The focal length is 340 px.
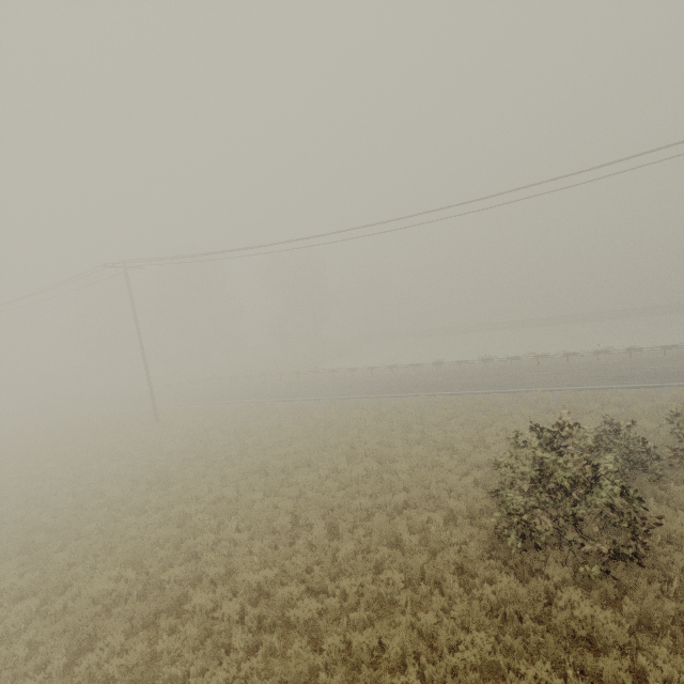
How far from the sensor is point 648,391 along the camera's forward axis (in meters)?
17.6

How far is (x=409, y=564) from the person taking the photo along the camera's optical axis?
8.37 m

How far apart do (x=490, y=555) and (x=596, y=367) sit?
20600 mm

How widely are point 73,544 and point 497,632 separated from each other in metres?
13.2

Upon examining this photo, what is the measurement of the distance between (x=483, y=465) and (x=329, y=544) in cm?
666

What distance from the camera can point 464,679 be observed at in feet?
19.5

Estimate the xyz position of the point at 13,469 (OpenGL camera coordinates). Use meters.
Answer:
(-19.19, -7.46, -19.97)

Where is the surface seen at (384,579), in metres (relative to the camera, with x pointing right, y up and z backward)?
(1.00, -5.65, -8.13)

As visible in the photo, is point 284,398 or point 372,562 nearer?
point 372,562

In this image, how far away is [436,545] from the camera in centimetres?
919

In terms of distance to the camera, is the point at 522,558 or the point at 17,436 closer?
the point at 522,558

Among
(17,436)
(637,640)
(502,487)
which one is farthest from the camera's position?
(17,436)

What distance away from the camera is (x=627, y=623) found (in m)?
6.68

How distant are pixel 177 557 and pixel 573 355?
93.4 feet

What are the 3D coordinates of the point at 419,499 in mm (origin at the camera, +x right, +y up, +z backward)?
(2563, -5214, -11312)

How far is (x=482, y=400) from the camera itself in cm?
1977

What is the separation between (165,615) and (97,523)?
6849mm

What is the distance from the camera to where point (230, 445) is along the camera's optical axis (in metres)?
18.7

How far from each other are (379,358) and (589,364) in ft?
78.9

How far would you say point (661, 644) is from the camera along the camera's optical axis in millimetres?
6082

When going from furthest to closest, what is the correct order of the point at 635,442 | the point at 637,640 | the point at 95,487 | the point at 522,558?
the point at 95,487
the point at 635,442
the point at 522,558
the point at 637,640

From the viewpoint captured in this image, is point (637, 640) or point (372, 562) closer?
point (637, 640)
